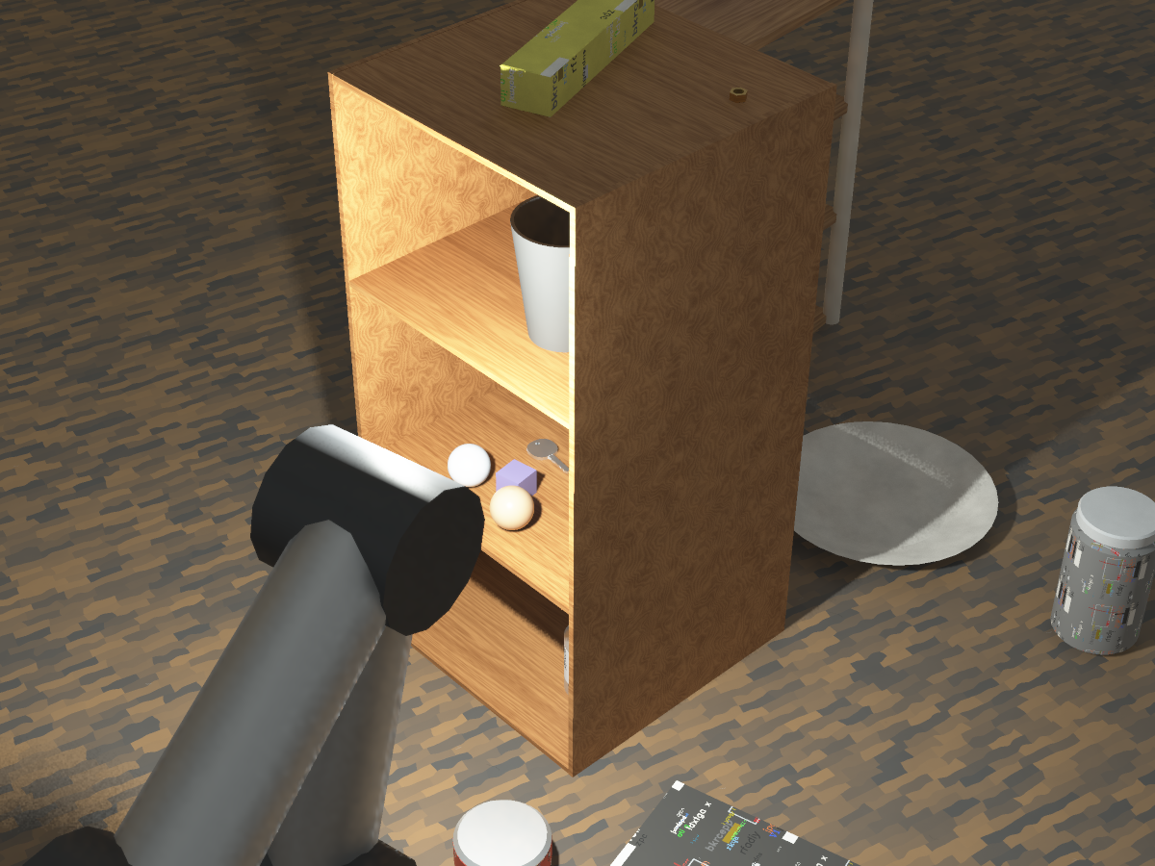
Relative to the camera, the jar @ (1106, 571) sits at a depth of 178 centimeters.
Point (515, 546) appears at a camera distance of 166 centimeters.
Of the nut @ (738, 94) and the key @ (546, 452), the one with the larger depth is the key.
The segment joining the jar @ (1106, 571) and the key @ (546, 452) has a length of 54 centimeters.
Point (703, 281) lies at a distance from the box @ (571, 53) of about 21 centimeters.
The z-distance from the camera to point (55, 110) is 274 centimeters.
